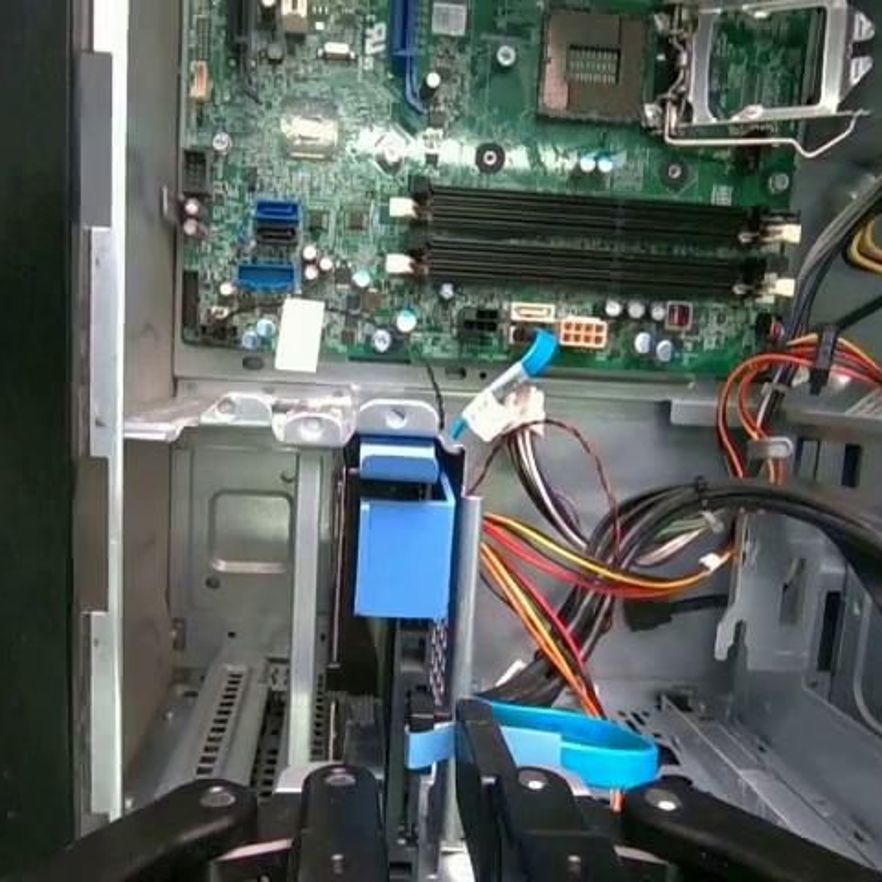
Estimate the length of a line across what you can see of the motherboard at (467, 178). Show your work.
Actual size ≈ 24.4 cm
Endpoints: (180, 166), (790, 193)
Size in pixels = √((790 - 180)² + (193 - 166)²) = 611 px
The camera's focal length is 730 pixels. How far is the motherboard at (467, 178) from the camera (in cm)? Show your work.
Depth = focal length · actual size / size in pixels = 730 · 24.4 / 611 = 29.2 cm
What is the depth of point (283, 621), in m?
0.320
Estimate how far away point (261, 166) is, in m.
0.283
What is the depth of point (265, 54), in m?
0.278
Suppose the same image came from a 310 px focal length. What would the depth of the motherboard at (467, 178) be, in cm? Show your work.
Depth = focal length · actual size / size in pixels = 310 · 24.4 / 611 = 12.4 cm
